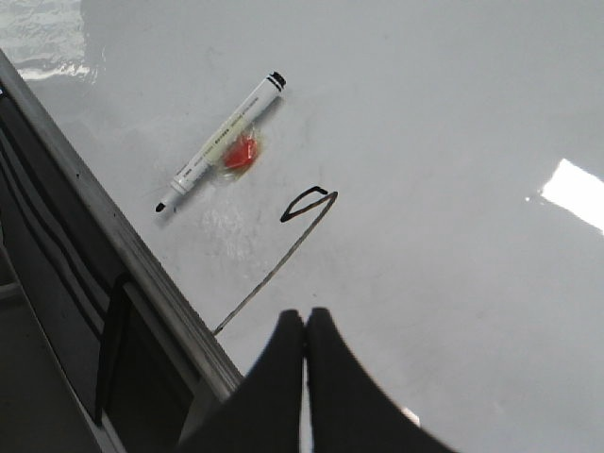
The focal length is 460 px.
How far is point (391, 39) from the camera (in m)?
0.361
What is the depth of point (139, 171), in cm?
39.8
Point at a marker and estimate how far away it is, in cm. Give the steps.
Location: (269, 89)
Opposite edges: (157, 212), (280, 75)
Span in the image = sqrt((280 - 157)**2 + (212 - 75)**2) = 184 px
Actual span ~ 14.5 cm
Depth = focal length * actual span / span in the image = 460 * 14.5 / 184 = 36.2 cm
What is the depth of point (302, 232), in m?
0.327
